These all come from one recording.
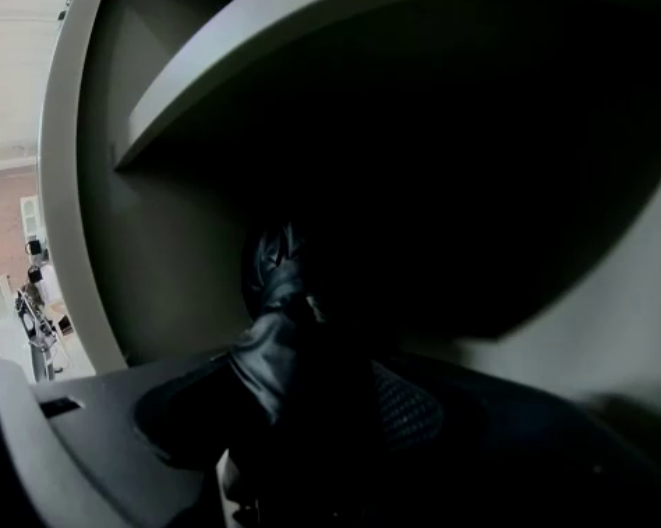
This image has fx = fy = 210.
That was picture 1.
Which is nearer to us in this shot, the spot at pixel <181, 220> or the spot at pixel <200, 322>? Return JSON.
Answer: {"result": "spot at pixel <181, 220>"}
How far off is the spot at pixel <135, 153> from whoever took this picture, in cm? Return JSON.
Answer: {"result_cm": 9.2}
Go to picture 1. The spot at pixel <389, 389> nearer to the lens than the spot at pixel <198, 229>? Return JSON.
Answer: {"result": true}
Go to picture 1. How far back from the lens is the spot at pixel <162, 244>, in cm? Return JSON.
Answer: {"result_cm": 14.1}
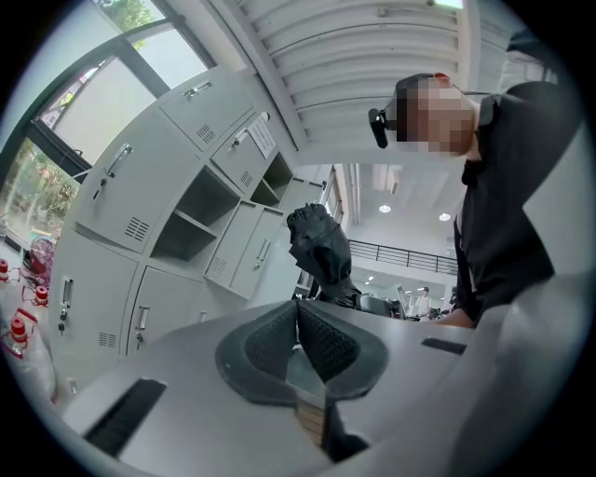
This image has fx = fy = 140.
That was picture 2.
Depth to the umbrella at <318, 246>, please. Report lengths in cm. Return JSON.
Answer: {"result_cm": 21.9}
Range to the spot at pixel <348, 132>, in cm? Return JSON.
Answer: {"result_cm": 154.7}
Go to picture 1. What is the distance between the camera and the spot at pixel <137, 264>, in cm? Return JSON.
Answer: {"result_cm": 12.2}
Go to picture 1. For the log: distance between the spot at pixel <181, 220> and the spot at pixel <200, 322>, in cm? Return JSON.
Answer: {"result_cm": 9.9}
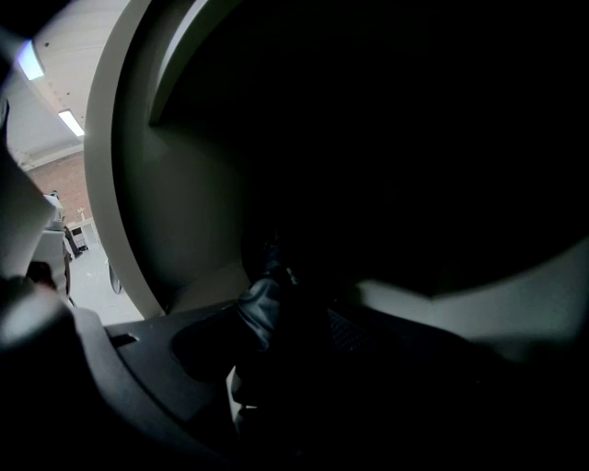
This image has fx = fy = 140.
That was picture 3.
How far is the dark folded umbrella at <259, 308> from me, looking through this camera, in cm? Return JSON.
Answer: {"result_cm": 7.6}
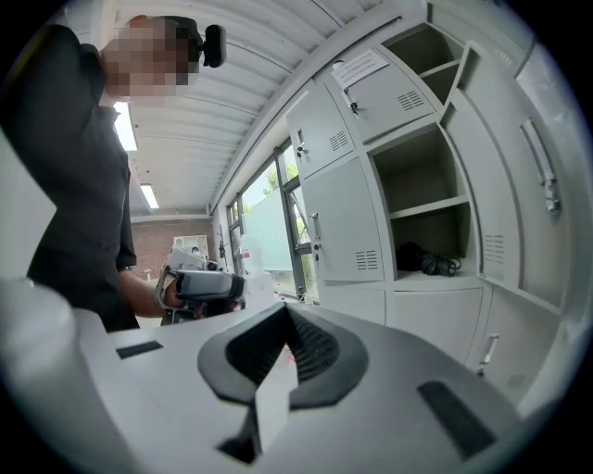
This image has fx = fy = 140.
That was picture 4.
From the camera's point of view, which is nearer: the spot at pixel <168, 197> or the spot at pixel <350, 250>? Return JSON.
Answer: {"result": "spot at pixel <350, 250>"}
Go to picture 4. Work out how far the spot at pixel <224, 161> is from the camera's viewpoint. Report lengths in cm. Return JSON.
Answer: {"result_cm": 243.3}
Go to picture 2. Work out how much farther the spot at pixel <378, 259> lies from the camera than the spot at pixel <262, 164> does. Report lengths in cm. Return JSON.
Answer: {"result_cm": 503.4}
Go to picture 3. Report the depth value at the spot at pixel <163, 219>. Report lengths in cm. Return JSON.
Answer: {"result_cm": 10.9}
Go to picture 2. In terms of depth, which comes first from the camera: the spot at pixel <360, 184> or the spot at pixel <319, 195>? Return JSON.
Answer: {"result": "spot at pixel <319, 195>"}
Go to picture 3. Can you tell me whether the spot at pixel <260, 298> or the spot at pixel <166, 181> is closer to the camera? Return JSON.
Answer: {"result": "spot at pixel <260, 298>"}
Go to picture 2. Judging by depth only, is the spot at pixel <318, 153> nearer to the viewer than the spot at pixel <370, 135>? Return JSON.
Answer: {"result": false}
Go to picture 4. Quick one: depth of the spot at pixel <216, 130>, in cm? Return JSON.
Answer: {"result_cm": 163.4}
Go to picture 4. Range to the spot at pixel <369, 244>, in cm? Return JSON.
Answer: {"result_cm": 43.2}
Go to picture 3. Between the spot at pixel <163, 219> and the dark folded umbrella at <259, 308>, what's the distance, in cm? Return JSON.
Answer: {"result_cm": 12.8}
